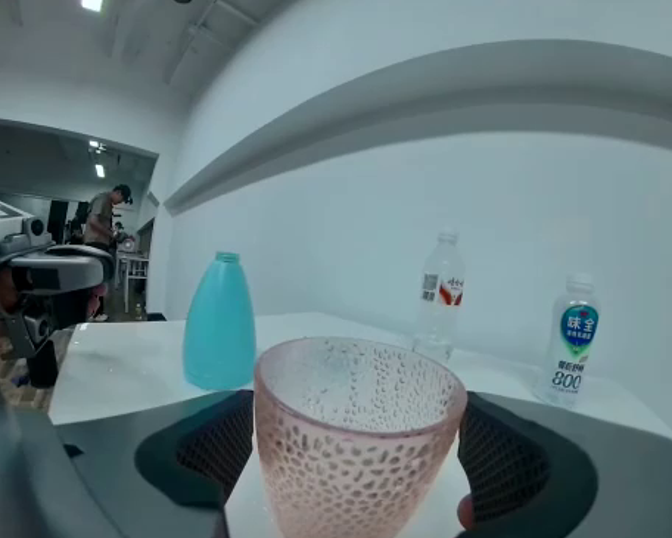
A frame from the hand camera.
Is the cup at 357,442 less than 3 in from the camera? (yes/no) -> Yes.
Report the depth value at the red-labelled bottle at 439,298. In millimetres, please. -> Approximately 320 mm.
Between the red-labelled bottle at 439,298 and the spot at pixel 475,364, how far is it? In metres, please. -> Approximately 0.164 m.
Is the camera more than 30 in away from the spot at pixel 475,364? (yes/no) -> No.
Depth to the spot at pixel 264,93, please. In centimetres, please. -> Approximately 96.3 cm.
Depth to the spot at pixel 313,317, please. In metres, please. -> Approximately 0.611 m.
